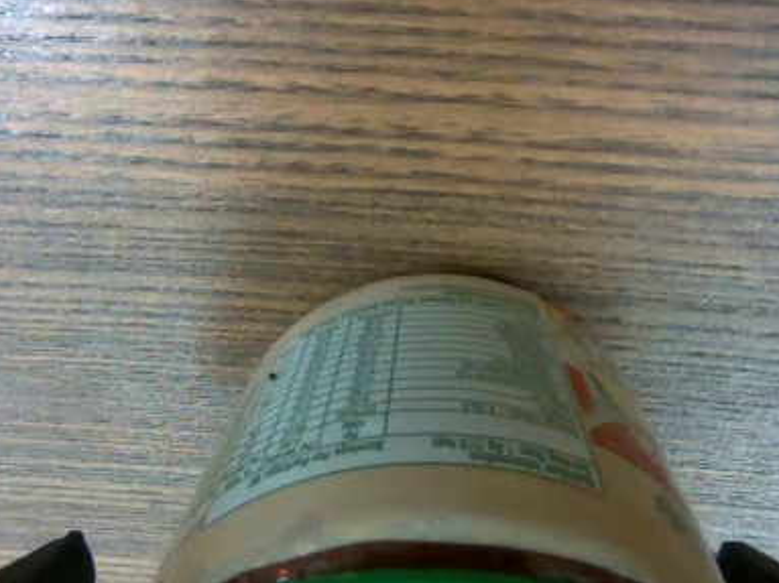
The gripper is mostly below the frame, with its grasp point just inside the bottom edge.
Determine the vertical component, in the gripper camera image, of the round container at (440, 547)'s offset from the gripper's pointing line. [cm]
3.0 up
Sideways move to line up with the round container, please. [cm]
0.4 right
